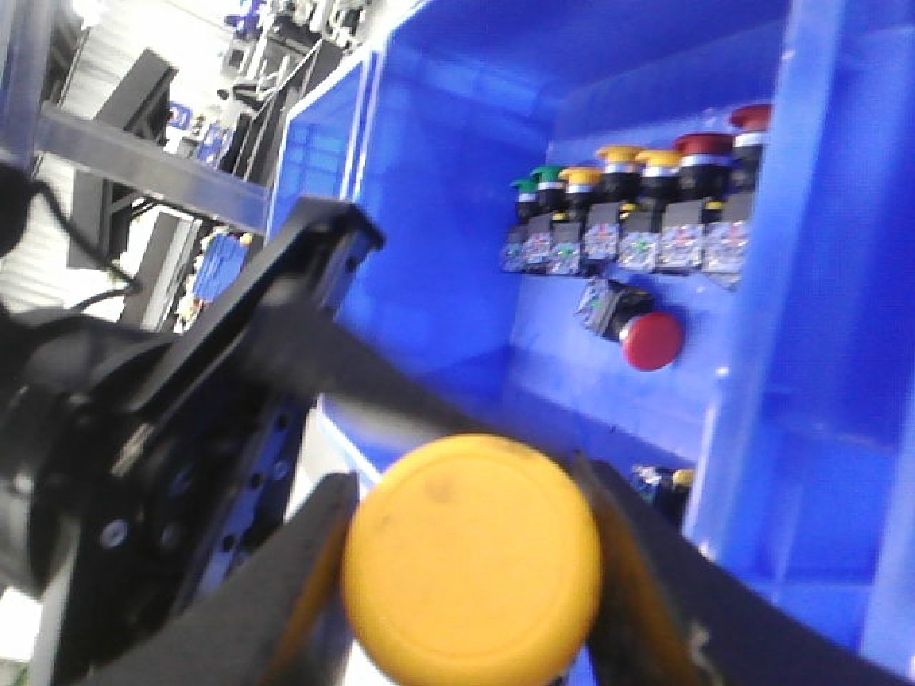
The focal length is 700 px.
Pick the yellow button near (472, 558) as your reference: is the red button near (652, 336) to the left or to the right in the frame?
Right
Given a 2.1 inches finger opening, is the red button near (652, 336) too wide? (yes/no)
No
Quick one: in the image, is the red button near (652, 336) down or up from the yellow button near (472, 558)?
Up
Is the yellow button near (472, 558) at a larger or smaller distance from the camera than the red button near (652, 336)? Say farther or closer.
Closer
